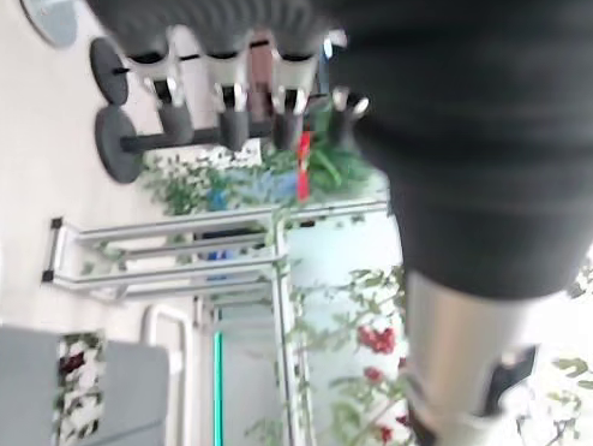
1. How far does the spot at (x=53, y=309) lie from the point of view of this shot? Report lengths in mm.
~910 millimetres
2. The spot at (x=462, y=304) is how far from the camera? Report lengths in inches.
~3.2 inches
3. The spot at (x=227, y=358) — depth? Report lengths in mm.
~1803 millimetres
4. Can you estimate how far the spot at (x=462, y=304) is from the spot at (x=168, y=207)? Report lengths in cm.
~170.2 centimetres
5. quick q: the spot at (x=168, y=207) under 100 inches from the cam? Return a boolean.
true
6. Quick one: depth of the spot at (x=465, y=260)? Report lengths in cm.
~7.6 centimetres
